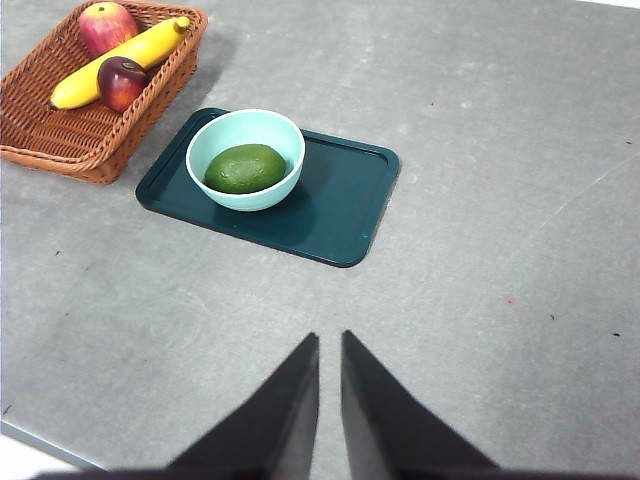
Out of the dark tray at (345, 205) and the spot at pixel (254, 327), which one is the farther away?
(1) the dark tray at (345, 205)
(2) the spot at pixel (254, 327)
1
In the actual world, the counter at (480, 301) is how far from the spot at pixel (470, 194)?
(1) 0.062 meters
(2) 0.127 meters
2
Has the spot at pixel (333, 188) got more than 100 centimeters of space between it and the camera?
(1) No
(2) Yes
1
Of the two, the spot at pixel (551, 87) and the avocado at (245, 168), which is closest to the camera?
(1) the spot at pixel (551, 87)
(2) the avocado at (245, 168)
2
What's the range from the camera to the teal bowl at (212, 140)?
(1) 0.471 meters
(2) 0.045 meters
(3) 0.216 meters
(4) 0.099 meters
1
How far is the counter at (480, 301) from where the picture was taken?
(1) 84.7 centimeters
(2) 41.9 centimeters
2
